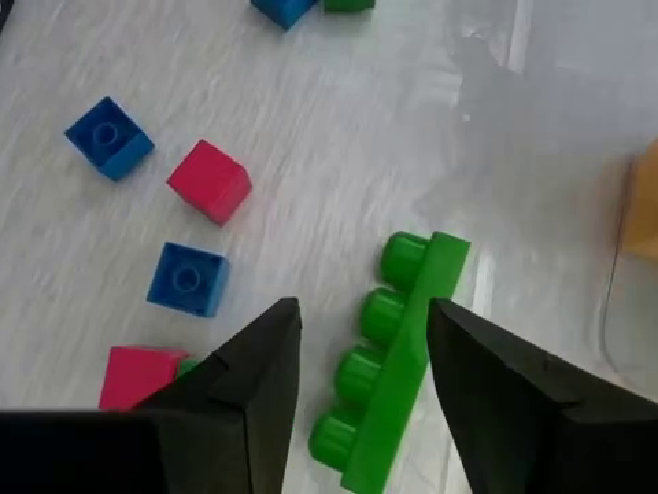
Suppose the frame gets spun around a half turn. Would the red cube located at [209, 180] then be to the right or left of the green block located at [358, 432]? Right.
If you rotated this photo by 180 degrees, would the green block located at [358, 432] be the higher of the two, compared with the red cube located at [209, 180]? Yes.
Scanning this photo from top to bottom, which of the green block located at [358, 432] or the red cube located at [209, 180] do you reach last? The green block.
Sweeping sideways from the photo's centre, which direction gets you to the red cube located at [209, 180] before you hit the edge, right or left? Left.
